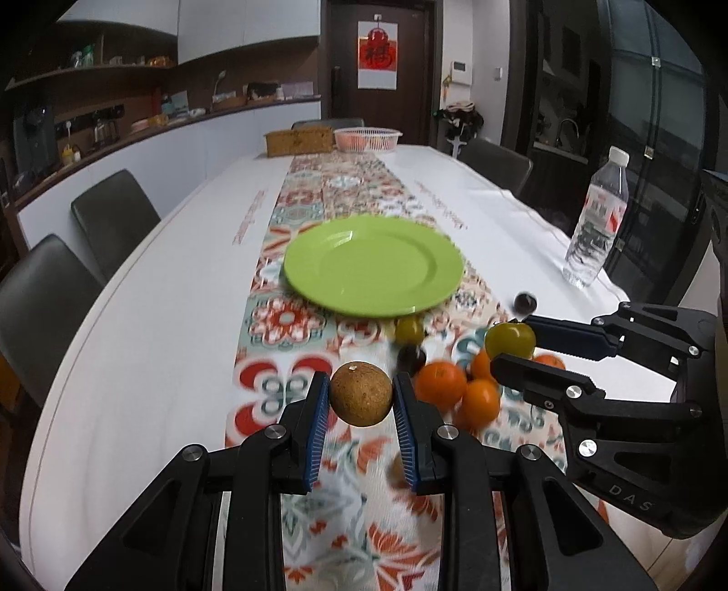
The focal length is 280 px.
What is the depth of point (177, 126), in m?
1.17
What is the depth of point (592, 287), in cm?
33.7
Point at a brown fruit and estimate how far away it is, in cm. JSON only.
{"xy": [360, 394], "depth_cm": 10.6}
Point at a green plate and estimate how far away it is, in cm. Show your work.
Position in the image: (357, 265)
Opposite edges: (284, 259), (462, 274)
Apparent span = √((462 - 284)² + (274 - 259)²) = 179 px
True span ≈ 21.2 cm
Distance = focal length · true span / apparent span = 280 · 21.2 / 179 = 33.2 cm
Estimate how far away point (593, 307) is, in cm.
30.1
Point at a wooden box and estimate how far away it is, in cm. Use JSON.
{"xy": [307, 140], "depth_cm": 89.0}
